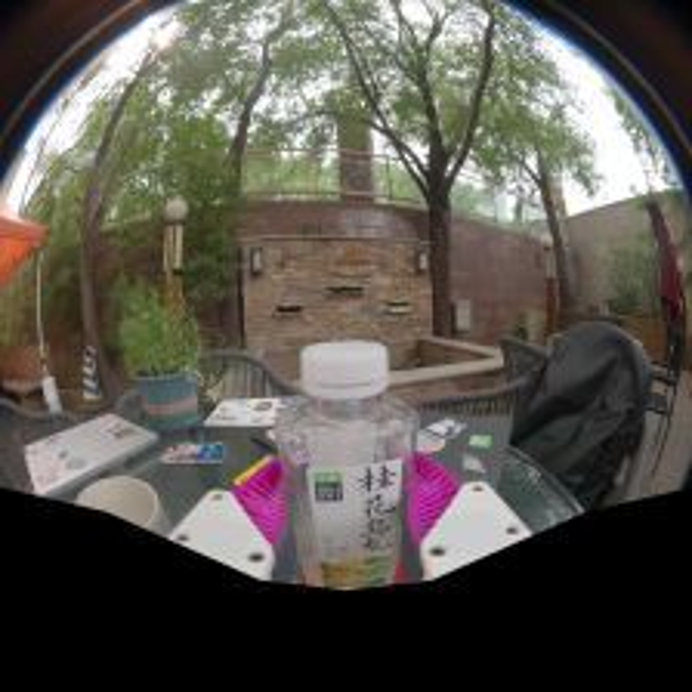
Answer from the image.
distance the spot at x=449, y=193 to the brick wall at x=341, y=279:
2.10m
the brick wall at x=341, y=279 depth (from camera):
3.34m
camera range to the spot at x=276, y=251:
3.12m
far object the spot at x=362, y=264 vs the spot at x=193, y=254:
The spot at x=362, y=264
